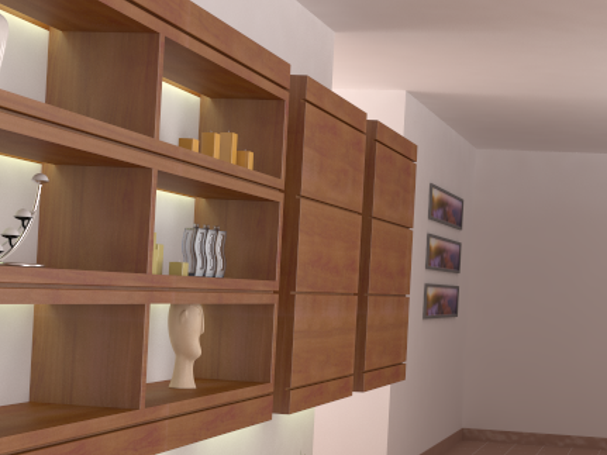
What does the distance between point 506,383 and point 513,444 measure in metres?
0.52

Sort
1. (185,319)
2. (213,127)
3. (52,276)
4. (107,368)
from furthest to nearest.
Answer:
(213,127), (185,319), (107,368), (52,276)

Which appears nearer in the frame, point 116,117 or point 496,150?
point 116,117

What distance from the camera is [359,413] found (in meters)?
7.77

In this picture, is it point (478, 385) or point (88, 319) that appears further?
point (478, 385)

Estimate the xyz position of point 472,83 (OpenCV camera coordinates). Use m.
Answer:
(1.00, -0.85, 7.38)

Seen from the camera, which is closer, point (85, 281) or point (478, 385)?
point (85, 281)

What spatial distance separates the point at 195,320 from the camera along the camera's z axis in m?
3.84

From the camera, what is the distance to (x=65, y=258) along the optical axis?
327cm

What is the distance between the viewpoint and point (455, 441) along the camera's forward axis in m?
10.2

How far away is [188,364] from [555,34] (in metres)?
2.83

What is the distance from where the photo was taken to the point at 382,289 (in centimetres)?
575

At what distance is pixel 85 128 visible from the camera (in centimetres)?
286

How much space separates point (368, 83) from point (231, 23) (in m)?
2.94

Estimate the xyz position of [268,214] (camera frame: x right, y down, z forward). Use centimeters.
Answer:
(-11, -4, 424)

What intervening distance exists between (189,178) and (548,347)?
24.4 feet

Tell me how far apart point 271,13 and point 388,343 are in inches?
65.3

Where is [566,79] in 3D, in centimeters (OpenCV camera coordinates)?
(149, -84, 700)

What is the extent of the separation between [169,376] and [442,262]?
535 cm

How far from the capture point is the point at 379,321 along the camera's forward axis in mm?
5719

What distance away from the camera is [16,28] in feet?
10.4

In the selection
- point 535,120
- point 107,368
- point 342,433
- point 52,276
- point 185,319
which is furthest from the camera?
point 535,120

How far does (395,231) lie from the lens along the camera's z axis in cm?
596
